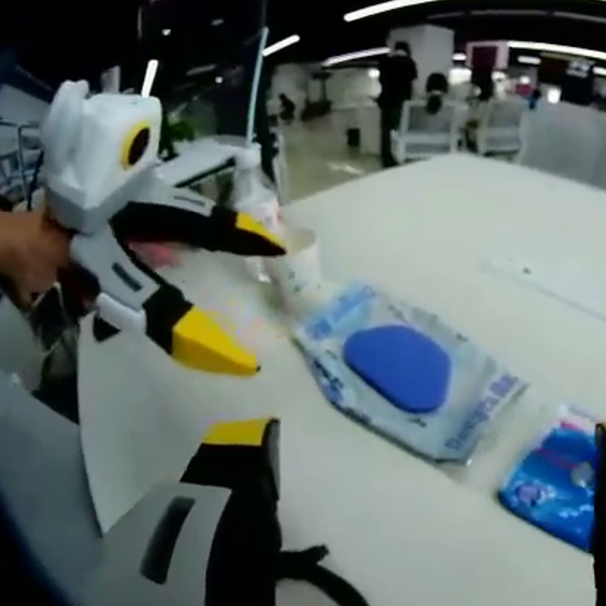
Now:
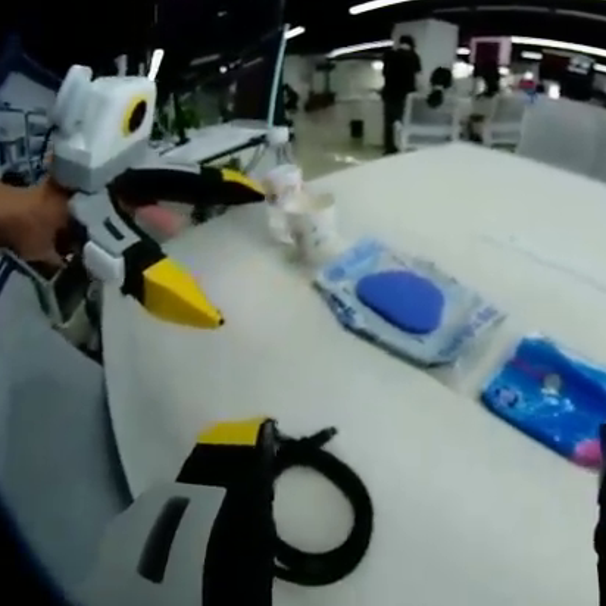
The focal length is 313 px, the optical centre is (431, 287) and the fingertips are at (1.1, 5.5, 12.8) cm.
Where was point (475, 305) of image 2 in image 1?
[489, 372]
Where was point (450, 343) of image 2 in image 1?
[460, 429]
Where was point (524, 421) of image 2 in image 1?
[548, 522]
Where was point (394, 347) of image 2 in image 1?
[391, 434]
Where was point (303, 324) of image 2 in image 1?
[286, 393]
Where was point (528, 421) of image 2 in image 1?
[553, 522]
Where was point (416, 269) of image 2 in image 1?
[416, 324]
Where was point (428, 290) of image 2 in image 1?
[431, 353]
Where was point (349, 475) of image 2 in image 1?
[349, 592]
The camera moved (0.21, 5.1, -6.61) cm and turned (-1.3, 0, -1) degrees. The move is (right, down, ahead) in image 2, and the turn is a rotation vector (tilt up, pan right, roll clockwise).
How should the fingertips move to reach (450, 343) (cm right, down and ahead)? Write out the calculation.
Same point in image 1: (460, 429)
Lens distortion: too large to triangulate
Depth ≈ 28.5 cm
Right of the camera = (x - centre x) * depth / focal length = (450 - 431) * 28.5 / 313 = 1.7 cm
Down from the camera = (y - centre y) * depth / focal length = (343 - 287) * 28.5 / 313 = 5.1 cm
Offset = (right, down, depth) - fingertips = (1.7, 5.1, 28.5) - (1.1, 5.5, 12.8) = (0.6, -0.4, 15.7) cm
Between the fingers? no
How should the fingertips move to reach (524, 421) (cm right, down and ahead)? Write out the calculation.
Same point in image 1: (548, 522)
Lens distortion: too large to triangulate
Depth ≈ 22.9 cm
Right of the camera ≈ 7.5 cm
Down from the camera ≈ 10.9 cm
Offset = (right, down, depth) - fingertips = (7.5, 10.9, 22.9) - (1.1, 5.5, 12.8) = (6.4, 5.4, 10.1) cm
Between the fingers? no
